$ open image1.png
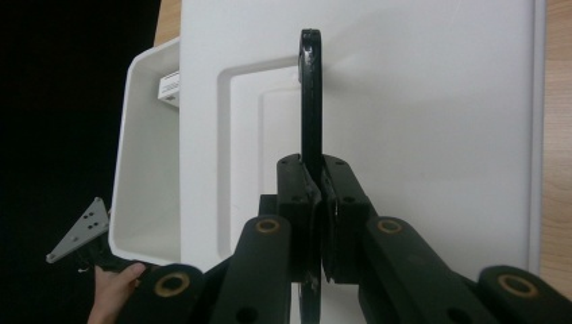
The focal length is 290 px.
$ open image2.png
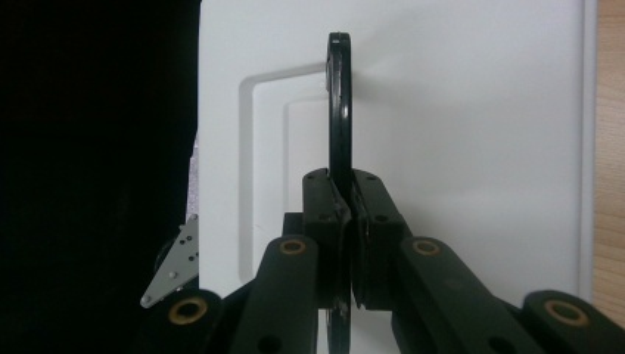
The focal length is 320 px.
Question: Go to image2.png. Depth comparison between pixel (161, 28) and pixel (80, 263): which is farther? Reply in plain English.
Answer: It's pixel (161, 28).

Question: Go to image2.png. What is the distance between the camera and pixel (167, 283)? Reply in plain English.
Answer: It's about 0.281 m away.

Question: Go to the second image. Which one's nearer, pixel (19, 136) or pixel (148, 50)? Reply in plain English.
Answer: Pixel (19, 136) is the nearer one.

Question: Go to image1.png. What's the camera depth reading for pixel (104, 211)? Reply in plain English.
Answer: Around 0.387 m.

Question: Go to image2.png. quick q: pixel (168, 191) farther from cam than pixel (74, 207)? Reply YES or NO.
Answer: YES

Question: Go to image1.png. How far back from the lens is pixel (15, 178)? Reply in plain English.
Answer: Its depth is about 0.974 m.

